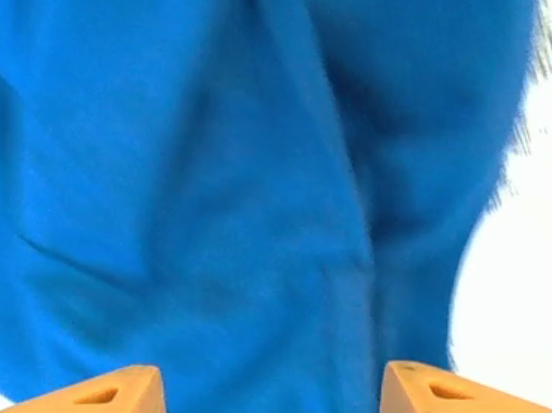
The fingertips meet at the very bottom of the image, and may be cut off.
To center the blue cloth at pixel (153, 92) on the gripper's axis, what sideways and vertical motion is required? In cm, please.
3.3 left, 2.1 up
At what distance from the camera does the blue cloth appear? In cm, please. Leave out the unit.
16.4
